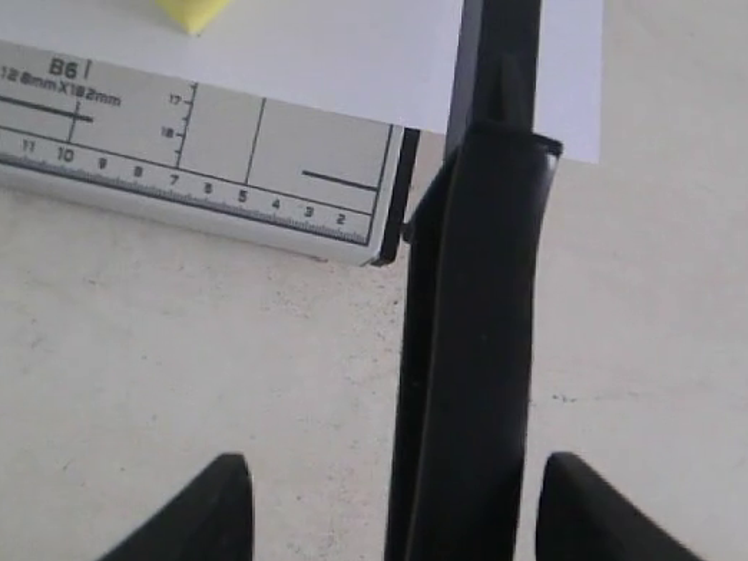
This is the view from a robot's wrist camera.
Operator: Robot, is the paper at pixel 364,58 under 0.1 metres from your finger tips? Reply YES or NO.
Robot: NO
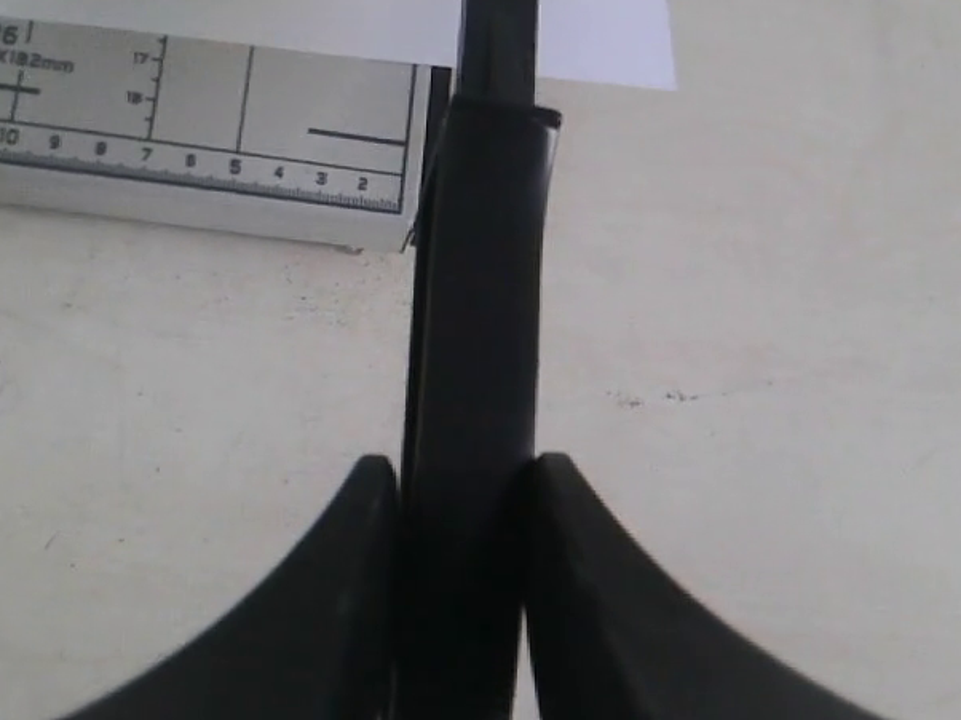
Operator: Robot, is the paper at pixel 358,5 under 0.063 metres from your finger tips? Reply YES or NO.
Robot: NO
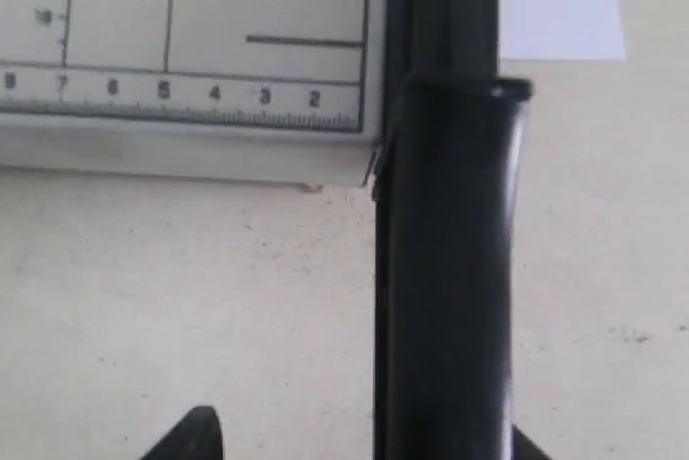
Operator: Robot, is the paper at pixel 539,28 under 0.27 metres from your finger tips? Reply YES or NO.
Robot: YES
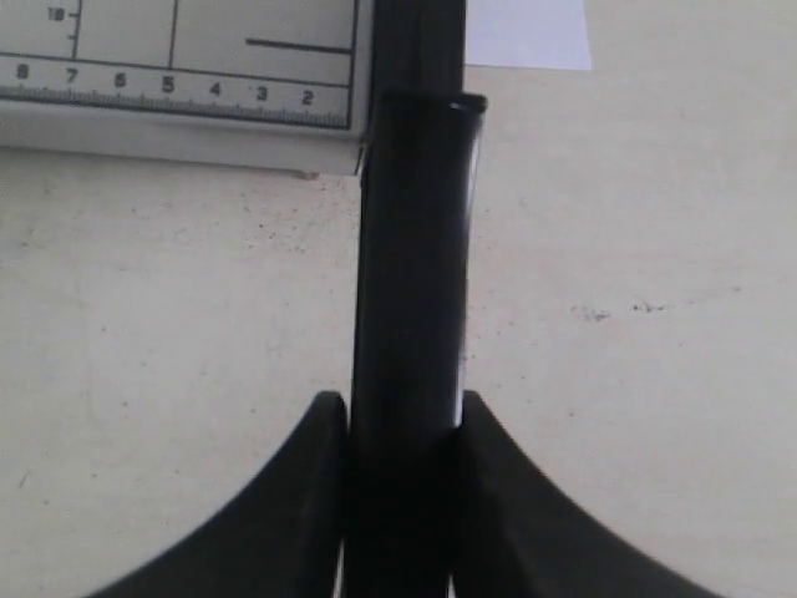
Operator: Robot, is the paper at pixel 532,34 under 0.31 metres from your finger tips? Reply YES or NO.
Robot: YES
